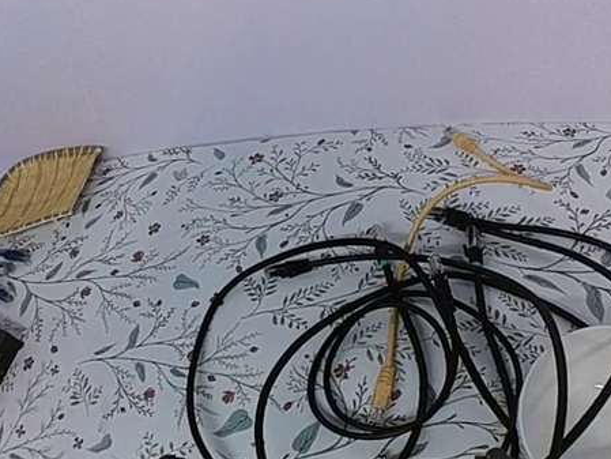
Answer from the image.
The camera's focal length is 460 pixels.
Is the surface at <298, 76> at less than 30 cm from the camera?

No.

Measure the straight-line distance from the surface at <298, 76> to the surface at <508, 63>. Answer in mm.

They're about 230 mm apart.

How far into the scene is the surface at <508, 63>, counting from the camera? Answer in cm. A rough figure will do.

It's 44 cm away.

